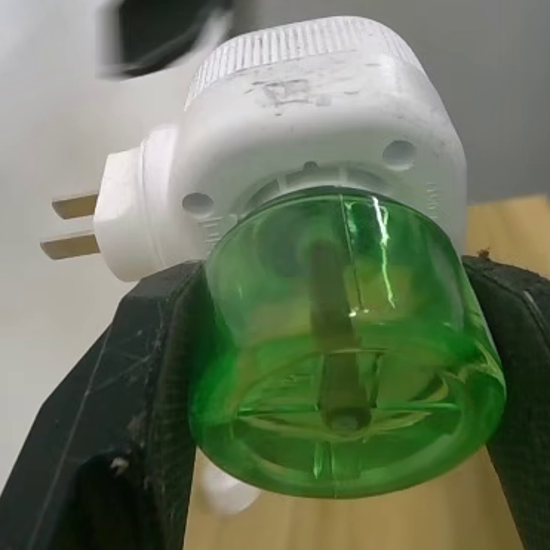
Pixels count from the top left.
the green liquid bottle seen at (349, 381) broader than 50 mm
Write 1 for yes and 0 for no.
0
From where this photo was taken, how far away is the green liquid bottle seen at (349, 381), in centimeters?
It's 7.0 cm away.
